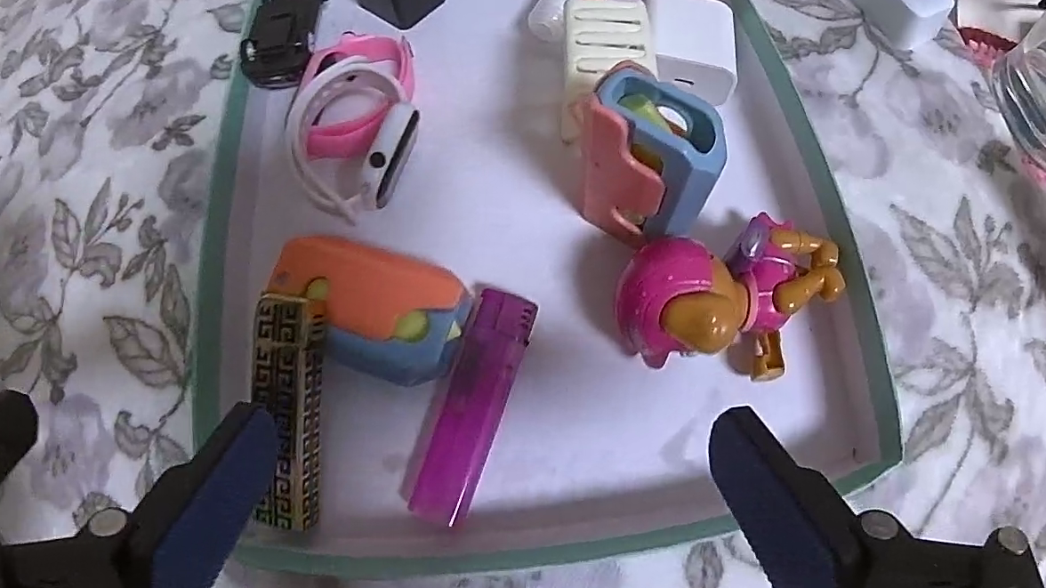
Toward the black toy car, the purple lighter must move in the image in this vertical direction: up.
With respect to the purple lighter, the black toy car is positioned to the left in the frame.
